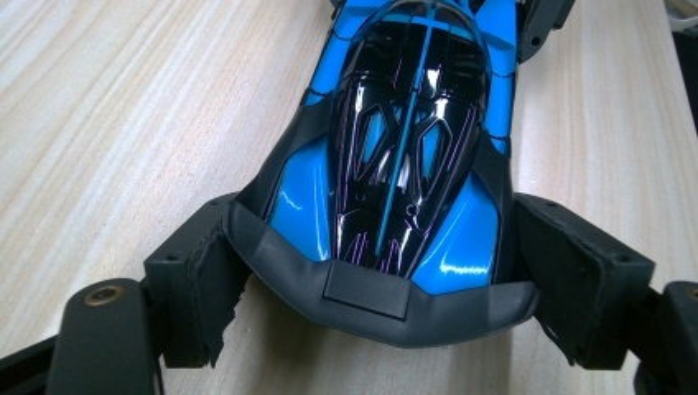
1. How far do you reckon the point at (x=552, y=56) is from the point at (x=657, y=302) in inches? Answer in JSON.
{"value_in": 5.1}
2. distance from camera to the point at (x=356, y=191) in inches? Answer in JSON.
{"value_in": 3.2}
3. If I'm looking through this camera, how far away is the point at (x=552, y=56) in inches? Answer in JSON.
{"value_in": 6.1}
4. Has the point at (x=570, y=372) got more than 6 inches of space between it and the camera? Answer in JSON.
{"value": false}
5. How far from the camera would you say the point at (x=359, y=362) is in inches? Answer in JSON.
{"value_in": 3.8}
